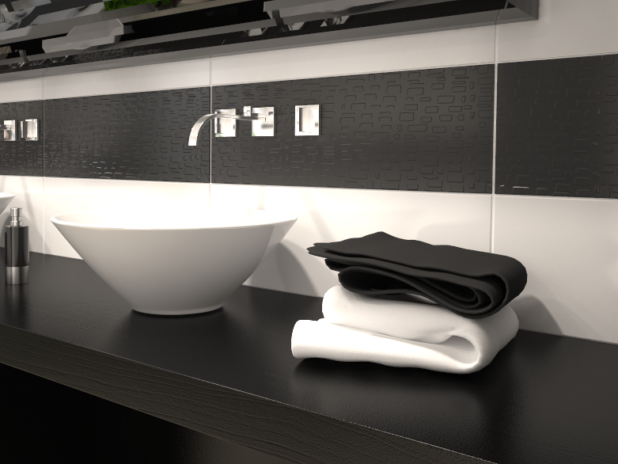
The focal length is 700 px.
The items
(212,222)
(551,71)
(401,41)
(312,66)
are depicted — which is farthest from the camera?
(212,222)

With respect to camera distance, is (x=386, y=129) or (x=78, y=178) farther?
(x=78, y=178)

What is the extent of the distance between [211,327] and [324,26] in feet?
2.35

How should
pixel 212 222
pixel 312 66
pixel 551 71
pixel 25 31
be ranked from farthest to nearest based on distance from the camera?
pixel 25 31
pixel 212 222
pixel 312 66
pixel 551 71

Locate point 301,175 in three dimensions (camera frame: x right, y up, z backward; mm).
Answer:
(-20, 147, -1808)

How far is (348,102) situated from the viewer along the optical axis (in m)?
1.70

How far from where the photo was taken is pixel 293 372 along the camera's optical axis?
1164 mm

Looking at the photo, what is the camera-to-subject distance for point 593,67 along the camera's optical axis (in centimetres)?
134

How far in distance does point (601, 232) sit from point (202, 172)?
112 centimetres

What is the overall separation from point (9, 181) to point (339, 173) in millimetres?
1549

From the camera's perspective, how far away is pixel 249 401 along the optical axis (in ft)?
3.48

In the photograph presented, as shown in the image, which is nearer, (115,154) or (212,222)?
(212,222)

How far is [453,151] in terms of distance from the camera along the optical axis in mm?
1541

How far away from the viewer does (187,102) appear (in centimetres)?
205

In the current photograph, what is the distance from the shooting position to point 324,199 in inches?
69.6

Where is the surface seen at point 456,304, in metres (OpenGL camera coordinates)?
(0.24, -0.12, -1.14)

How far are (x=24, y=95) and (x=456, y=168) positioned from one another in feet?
5.79

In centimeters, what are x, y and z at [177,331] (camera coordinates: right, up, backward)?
(-27, -20, -143)

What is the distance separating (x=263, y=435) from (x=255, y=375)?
120mm

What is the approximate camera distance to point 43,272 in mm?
2142

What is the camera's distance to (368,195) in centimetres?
169

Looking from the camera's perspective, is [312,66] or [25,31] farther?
[25,31]

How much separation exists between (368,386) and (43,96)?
1.91m
